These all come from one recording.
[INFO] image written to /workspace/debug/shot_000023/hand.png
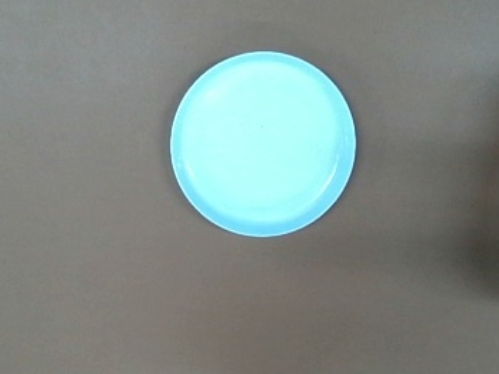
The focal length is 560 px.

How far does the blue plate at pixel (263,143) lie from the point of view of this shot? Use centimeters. about 57.1 cm
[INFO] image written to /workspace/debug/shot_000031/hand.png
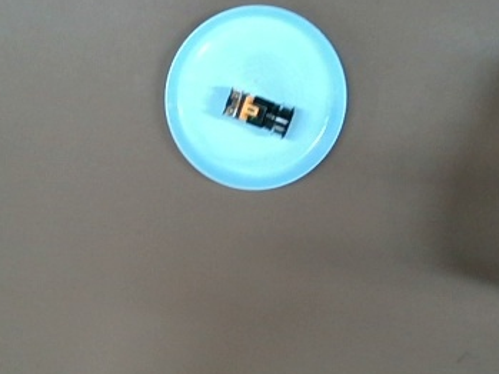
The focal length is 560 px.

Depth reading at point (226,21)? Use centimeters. about 56.3 cm
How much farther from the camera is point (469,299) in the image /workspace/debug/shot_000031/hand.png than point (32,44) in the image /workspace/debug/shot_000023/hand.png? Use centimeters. 8.4 cm
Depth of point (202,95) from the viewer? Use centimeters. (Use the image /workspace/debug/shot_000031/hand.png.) about 58.2 cm
